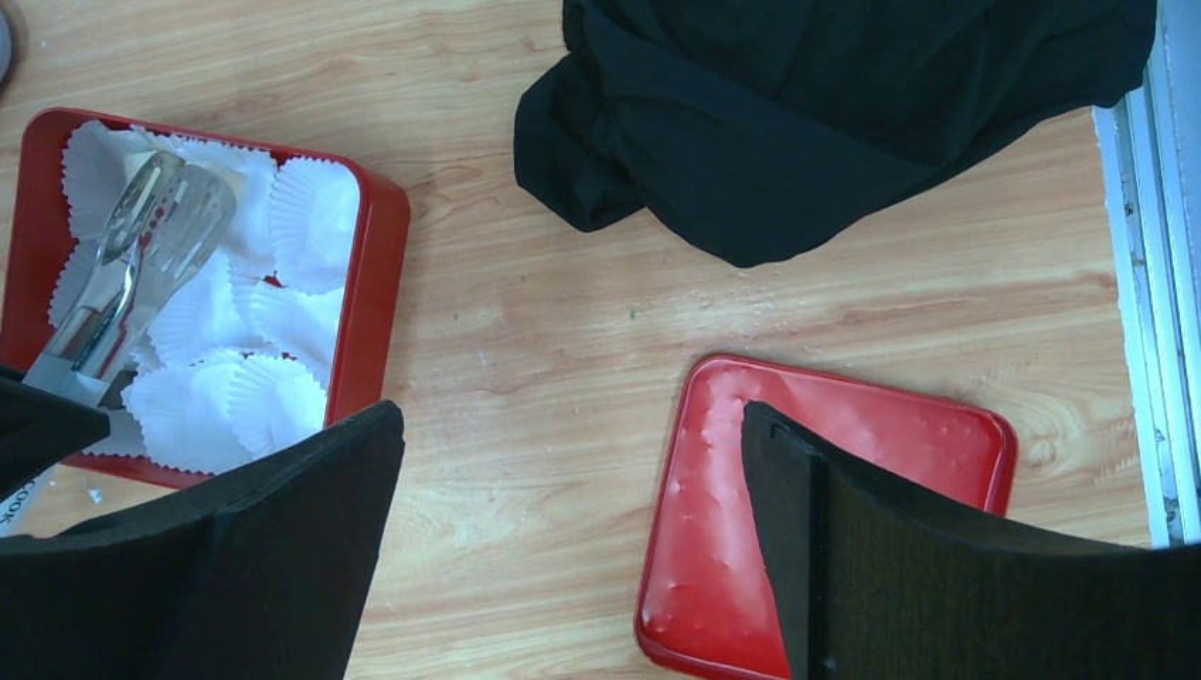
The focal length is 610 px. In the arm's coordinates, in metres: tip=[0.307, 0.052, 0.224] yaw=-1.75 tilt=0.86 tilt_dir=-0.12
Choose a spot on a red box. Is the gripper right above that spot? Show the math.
Red box: at (38, 247)
Going straight down, the gripper lands at: (609, 366)
Error right in the picture ≈ -0.307 m
Error up in the picture ≈ 0.064 m
Picture right, in the arm's axes = (cos(yaw), sin(yaw)) = (cos(-1.75), sin(-1.75)) = (-0.178, -0.984)
Picture up, in the arm's axes = (-sin(yaw), cos(yaw)) = (0.984, -0.178)
Move = error right × picture right + error up × picture up = -0.307 × (-0.178, -0.984) + 0.064 × (0.984, -0.178) = (0.118, 0.291) m
New position = tip + move = (0.307, 0.052) + (0.118, 0.291) = (0.425, 0.343) m
Distance to move = √(0.118² + 0.291²) = 0.314 m
Lined up (within 0.02 m)? 0.314 ≥ 0.02, so no
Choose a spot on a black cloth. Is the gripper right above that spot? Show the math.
Black cloth: at (761, 116)
Going straight down, the gripper lands at: (609, 366)
Error right in the picture ≈ 0.070 m
Error up in the picture ≈ 0.115 m
Picture right, in the arm's axes = (cos(yaw), sin(yaw)) = (cos(-1.75), sin(-1.75)) = (-0.178, -0.984)
Picture up, in the arm's axes = (-sin(yaw), cos(yaw)) = (0.984, -0.178)
Move = error right × picture right + error up × picture up = 0.070 × (-0.178, -0.984) + 0.115 × (0.984, -0.178) = (0.101, -0.089) m
New position = tip + move = (0.307, 0.052) + (0.101, -0.089) = (0.408, -0.037) m
Distance to move = √(0.101² + (-0.089)²) = 0.135 m
Lined up (within 0.02 m)? 0.135 ≥ 0.02, so no
